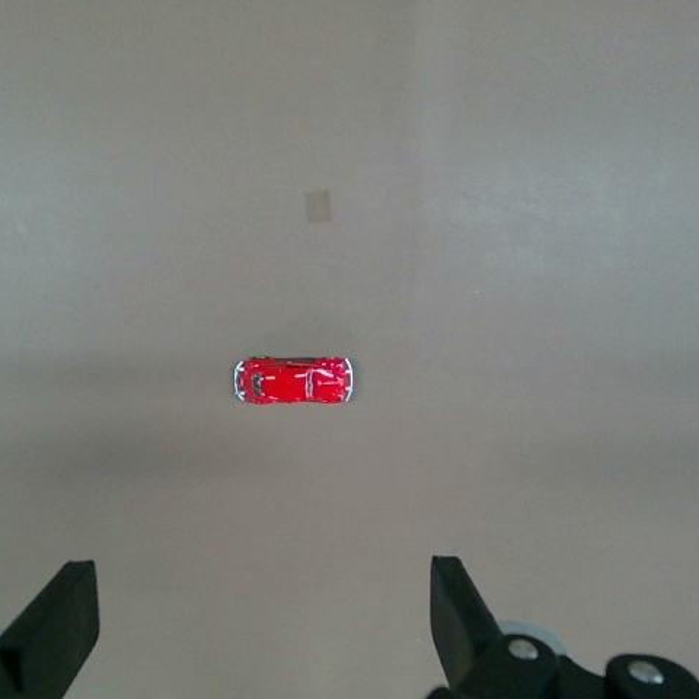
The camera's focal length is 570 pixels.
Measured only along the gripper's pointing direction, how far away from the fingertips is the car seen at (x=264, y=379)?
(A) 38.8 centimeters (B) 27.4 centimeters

(A) 38.8 centimeters

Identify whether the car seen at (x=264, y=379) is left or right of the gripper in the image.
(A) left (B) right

(A) left

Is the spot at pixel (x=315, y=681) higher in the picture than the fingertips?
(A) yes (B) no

(B) no

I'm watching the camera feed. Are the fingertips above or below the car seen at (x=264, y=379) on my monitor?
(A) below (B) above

(A) below

